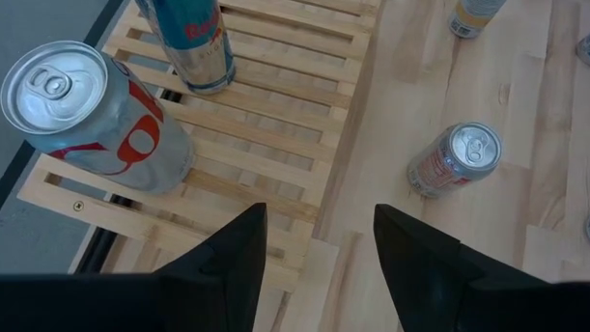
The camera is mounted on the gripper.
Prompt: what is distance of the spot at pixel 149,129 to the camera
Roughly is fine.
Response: approximately 0.19 meters

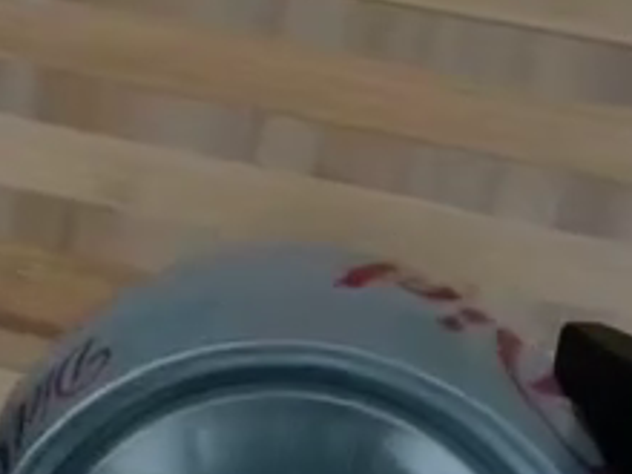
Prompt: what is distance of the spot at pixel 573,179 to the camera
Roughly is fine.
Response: approximately 0.20 meters

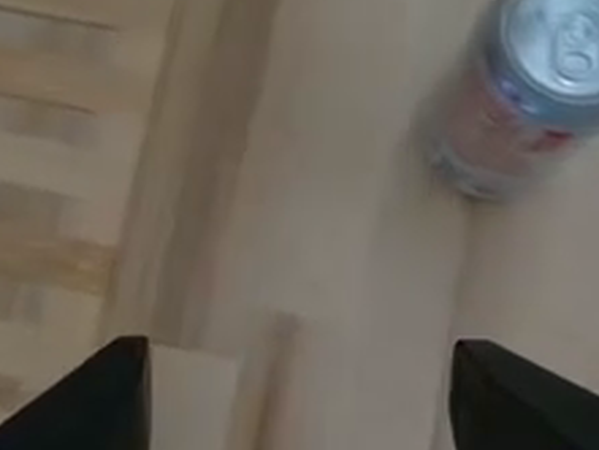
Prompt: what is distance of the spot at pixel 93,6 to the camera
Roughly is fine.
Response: approximately 0.27 meters

